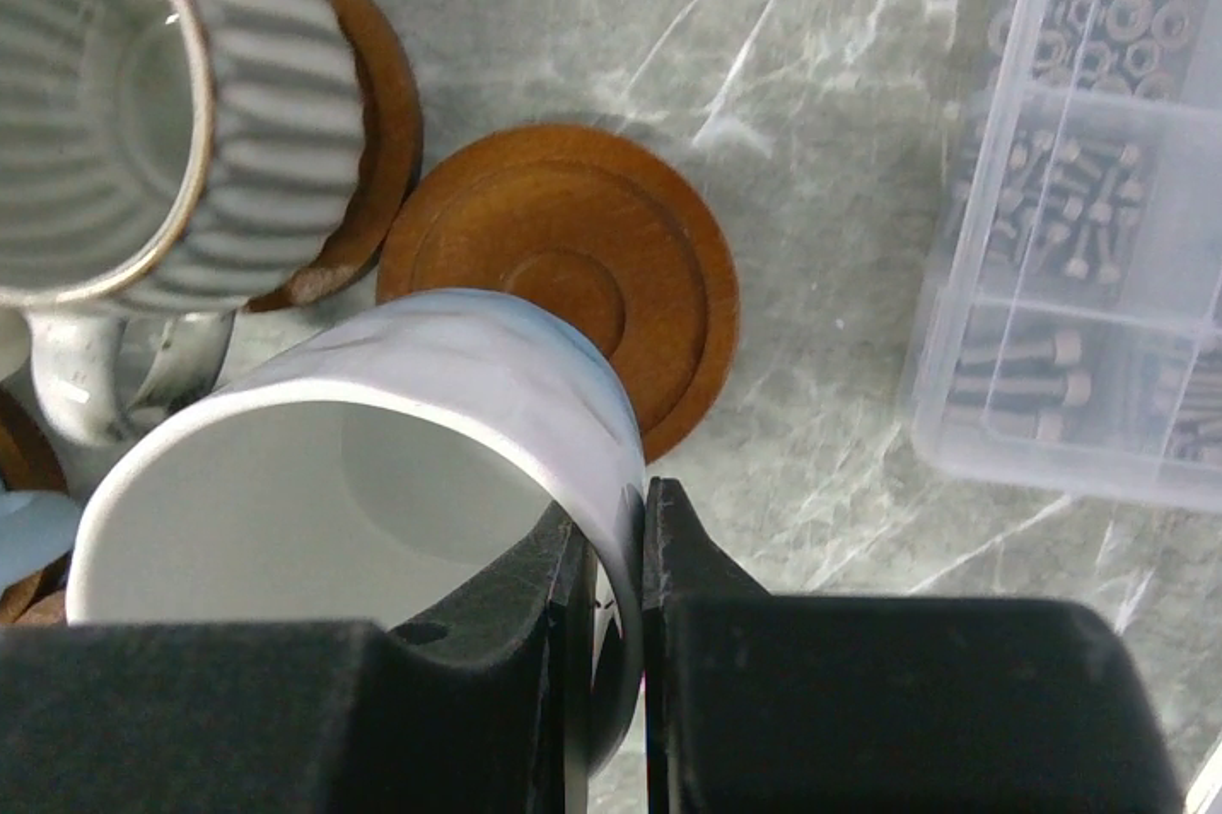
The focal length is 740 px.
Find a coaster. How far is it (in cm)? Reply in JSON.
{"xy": [555, 217], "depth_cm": 21.9}
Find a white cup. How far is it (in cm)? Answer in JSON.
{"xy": [343, 482], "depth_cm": 17.2}
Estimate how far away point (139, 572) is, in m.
0.12
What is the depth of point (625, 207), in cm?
21.8
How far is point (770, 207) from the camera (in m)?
0.23
